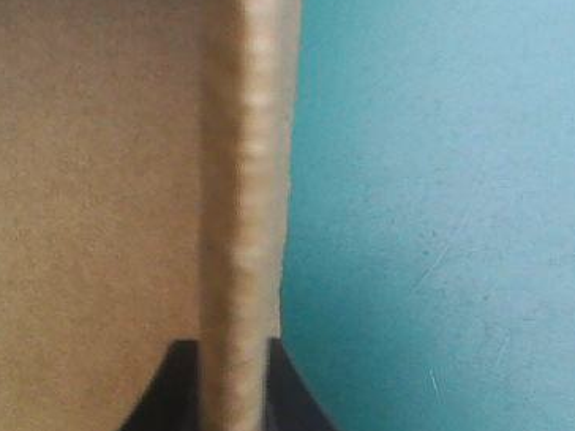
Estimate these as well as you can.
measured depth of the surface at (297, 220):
377 mm
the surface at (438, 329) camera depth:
353 mm
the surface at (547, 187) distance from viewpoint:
358 mm
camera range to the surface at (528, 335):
345 mm
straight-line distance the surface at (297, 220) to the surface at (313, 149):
36 mm
